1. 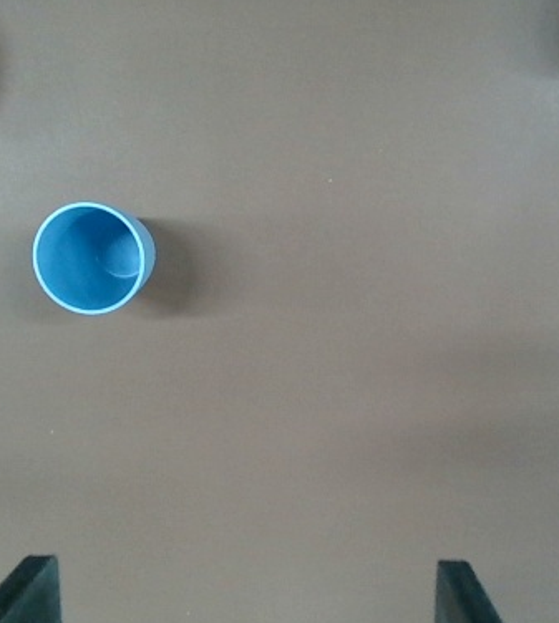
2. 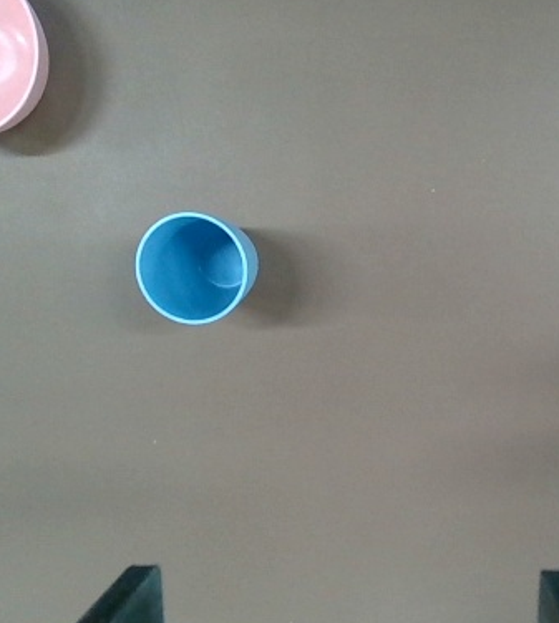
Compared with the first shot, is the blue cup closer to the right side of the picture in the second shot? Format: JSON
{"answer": "yes"}
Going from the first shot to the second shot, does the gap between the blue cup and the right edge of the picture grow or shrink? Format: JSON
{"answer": "shrink"}
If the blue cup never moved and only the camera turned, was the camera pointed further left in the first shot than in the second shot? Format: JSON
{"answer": "no"}
